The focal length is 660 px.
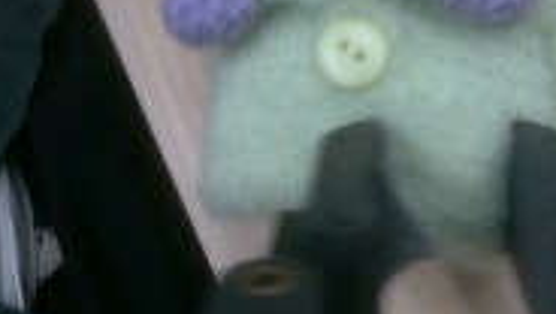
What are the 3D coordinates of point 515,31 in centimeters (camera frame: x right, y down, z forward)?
(3.3, -1.7, 8.6)

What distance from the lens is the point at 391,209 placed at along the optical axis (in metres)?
0.081

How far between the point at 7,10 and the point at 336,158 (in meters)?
0.220

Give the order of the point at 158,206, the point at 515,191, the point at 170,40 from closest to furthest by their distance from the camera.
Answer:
1. the point at 515,191
2. the point at 170,40
3. the point at 158,206

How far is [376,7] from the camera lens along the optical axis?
0.086 m

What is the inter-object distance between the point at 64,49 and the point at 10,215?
64mm

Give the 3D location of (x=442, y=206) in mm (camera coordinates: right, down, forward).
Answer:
(22, 7, 84)

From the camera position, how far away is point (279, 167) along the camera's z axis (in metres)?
0.092

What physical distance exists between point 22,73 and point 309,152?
0.633 ft

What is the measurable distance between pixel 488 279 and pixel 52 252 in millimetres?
182

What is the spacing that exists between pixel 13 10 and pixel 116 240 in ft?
0.324

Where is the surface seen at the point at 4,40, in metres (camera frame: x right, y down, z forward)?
(-0.101, -0.044, 0.263)

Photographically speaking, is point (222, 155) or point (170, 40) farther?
point (170, 40)

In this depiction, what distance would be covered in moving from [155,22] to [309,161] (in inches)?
3.28

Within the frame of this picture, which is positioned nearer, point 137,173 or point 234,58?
point 234,58

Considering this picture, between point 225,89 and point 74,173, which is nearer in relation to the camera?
point 225,89

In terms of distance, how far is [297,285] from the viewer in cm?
6.7

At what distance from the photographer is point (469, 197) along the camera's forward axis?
0.274ft

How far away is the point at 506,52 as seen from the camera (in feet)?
0.282

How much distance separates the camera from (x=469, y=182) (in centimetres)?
8.3

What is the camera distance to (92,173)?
243mm

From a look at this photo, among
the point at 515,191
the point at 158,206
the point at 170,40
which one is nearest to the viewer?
the point at 515,191

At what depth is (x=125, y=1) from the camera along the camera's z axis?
0.164m
